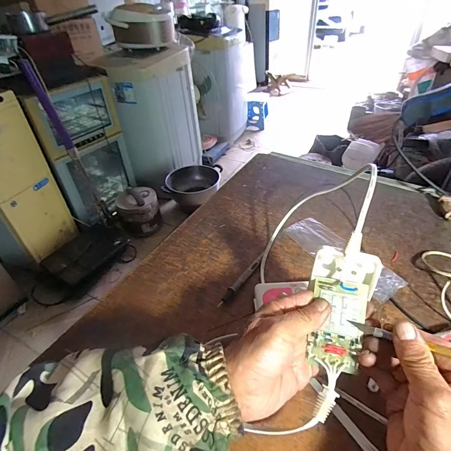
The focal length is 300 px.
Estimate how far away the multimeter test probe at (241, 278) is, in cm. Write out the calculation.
Endpoints: (262, 254), (218, 307)
Actual span ≈ 9.7 cm
Span in the image = √((262 - 218)² + (307 - 254)²) = 69 px
Distance from the camera = focal length · actual span / span in the image = 300 · 9.7 / 69 = 42.2 cm
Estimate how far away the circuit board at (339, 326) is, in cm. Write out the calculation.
Endpoints: (347, 281), (335, 369)
Actual span ≈ 8.7 cm
Span in the image = √((347 - 335)² + (369 - 281)²) = 89 px
Distance from the camera = focal length · actual span / span in the image = 300 · 8.7 / 89 = 29.3 cm
